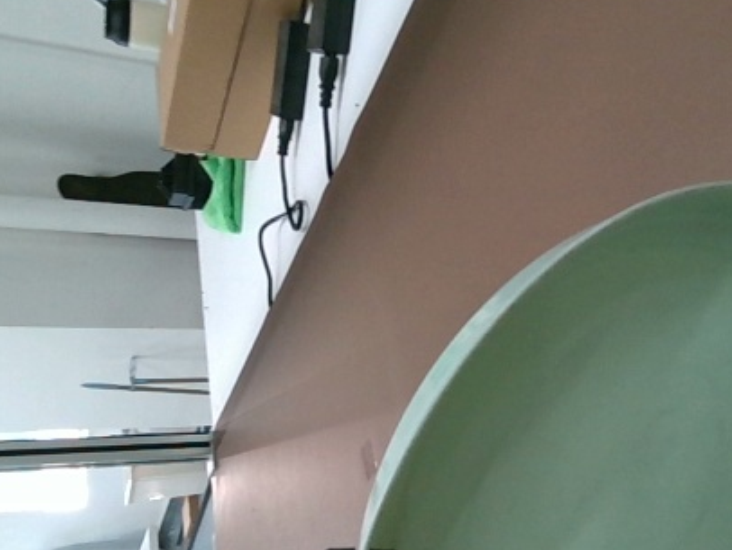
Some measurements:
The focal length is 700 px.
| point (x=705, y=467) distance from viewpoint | 18.4cm. |
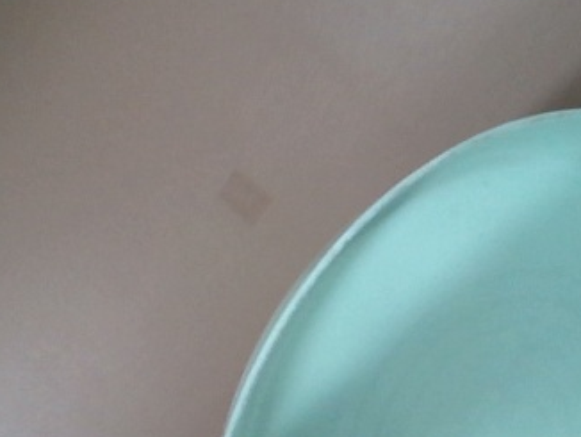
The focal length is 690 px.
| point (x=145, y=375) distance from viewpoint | 49.8cm. |
